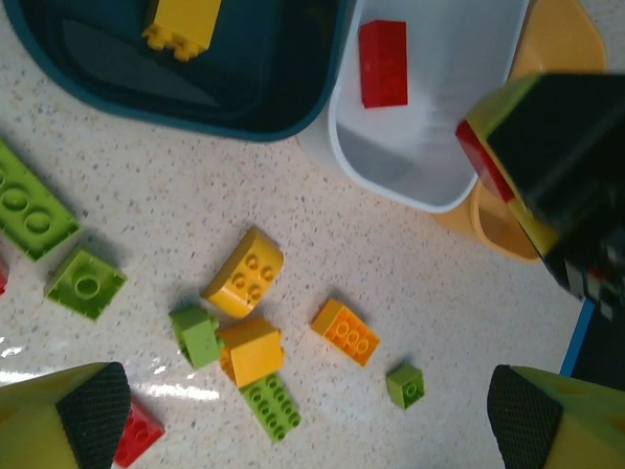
From the camera, which is not to the left of the other, the yellow studded plastic brick at pixel (252, 267) or the green brick at pixel (5, 192)?
A: the green brick
B: the yellow studded plastic brick
-> B
Suppose the yellow studded plastic brick at pixel (252, 267) stays put and the green brick at pixel (5, 192) gets nudged away from it. Seen from the camera, does the green brick at pixel (5, 192) slide right or left?
A: right
B: left
-> B
If the items were numbered upward starting from the bottom of the picture, which of the yellow studded plastic brick at pixel (252, 267) or the green brick at pixel (5, 192) gets the smaller number?
A: the yellow studded plastic brick
B: the green brick
-> A
